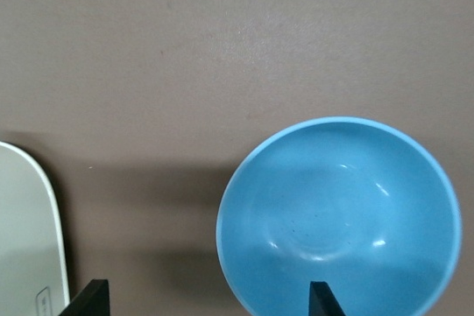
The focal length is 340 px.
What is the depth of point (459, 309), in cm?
24.5
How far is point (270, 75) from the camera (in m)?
0.229
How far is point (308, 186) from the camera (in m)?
0.227
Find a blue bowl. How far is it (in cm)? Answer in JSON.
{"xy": [339, 200], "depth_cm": 22.8}
